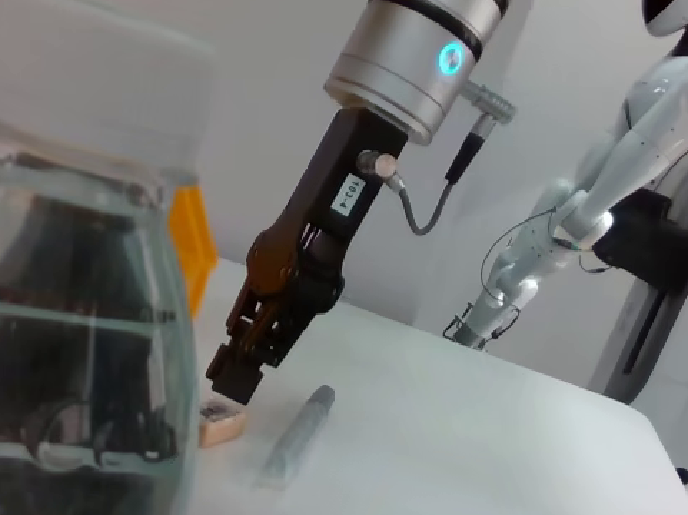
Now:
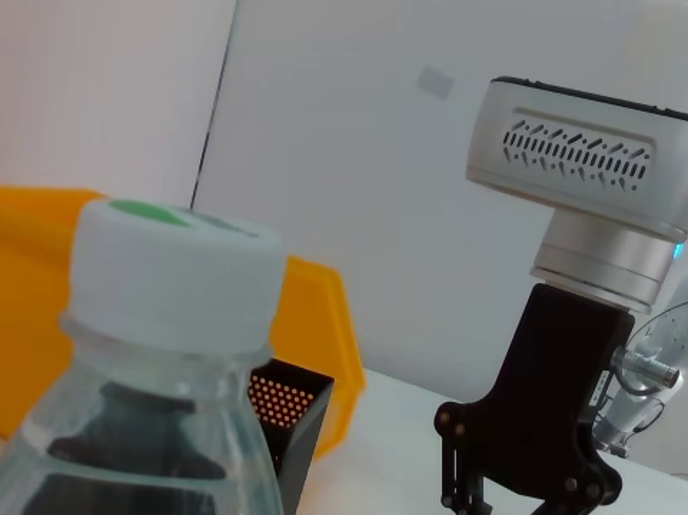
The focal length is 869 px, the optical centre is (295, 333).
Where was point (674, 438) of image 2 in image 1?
[529, 344]
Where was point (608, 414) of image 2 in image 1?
[468, 319]
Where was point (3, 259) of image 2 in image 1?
out of view
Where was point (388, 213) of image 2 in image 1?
[245, 95]
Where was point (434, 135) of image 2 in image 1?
[292, 13]
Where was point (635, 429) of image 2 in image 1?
[493, 334]
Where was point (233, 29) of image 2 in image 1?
out of view
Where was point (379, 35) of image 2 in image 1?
out of view
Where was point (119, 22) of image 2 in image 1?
out of view
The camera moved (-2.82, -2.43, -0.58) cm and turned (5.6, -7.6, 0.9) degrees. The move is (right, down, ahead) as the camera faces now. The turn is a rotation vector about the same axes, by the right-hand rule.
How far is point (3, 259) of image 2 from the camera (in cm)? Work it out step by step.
Same point in image 1: out of view, so can't triangulate
Depth by eye ~ 42.2 cm
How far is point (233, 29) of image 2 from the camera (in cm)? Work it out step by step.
Same point in image 1: out of view, so can't triangulate
Depth by eye ~ 80.8 cm
